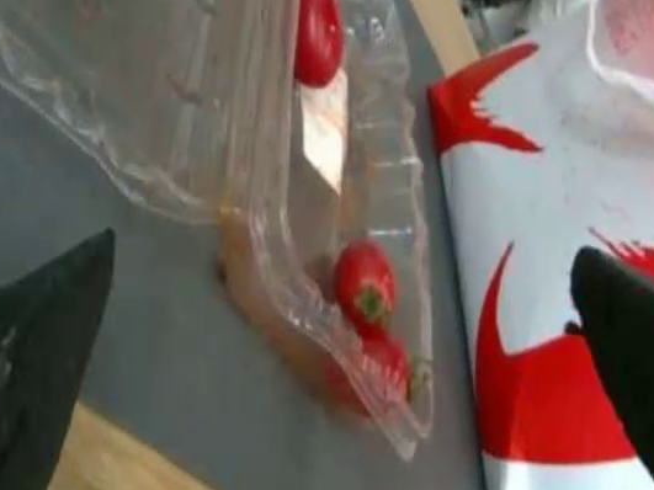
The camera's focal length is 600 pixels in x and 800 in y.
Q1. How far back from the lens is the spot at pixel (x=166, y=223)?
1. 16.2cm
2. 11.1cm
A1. 1

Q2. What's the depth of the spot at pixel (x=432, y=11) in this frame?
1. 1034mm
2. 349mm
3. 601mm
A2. 3

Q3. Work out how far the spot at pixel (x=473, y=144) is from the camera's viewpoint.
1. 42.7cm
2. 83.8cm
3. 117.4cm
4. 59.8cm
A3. 1

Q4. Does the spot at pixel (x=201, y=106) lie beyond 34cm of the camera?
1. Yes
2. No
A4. 2

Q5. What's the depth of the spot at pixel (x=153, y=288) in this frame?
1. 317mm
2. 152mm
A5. 2

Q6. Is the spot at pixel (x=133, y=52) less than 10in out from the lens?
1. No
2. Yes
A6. 2

